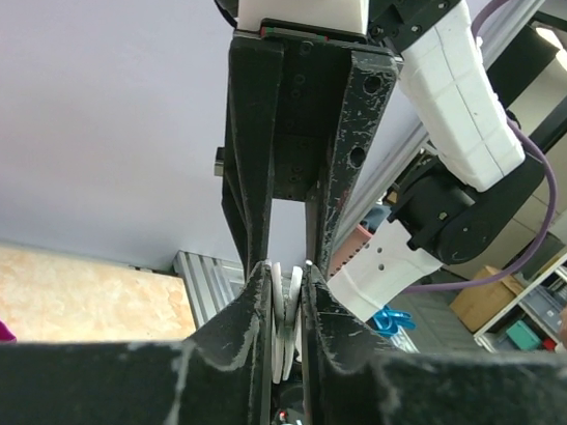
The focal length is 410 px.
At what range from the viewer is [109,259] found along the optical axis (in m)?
0.695

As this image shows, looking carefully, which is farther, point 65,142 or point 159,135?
point 159,135

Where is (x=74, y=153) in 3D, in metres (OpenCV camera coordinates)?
(-0.294, -0.082, 0.569)

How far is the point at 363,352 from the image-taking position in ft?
0.235

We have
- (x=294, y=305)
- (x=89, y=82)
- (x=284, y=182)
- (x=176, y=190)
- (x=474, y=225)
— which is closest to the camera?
(x=294, y=305)

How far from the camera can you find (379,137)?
773 millimetres

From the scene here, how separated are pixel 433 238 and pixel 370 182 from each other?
1.411 feet

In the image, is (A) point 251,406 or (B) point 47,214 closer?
(A) point 251,406

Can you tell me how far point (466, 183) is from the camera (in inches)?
15.68

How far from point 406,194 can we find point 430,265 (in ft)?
0.263

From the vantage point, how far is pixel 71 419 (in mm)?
30

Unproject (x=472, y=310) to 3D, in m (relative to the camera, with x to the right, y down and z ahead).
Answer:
(1.639, 0.851, 3.471)

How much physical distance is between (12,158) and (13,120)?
54mm

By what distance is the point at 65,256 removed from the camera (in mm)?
595

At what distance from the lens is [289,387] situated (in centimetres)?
46.8

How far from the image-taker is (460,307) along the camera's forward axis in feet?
11.654

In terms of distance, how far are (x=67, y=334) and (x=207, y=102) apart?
366 millimetres

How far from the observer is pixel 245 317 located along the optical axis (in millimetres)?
93

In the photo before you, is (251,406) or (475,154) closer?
(251,406)

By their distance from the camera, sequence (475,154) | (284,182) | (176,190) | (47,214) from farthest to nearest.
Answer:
(176,190) → (47,214) → (475,154) → (284,182)

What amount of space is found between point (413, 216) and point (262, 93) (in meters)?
0.303

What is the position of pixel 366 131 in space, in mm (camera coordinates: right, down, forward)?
(37, -36, 180)

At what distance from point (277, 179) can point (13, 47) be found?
44.9 cm
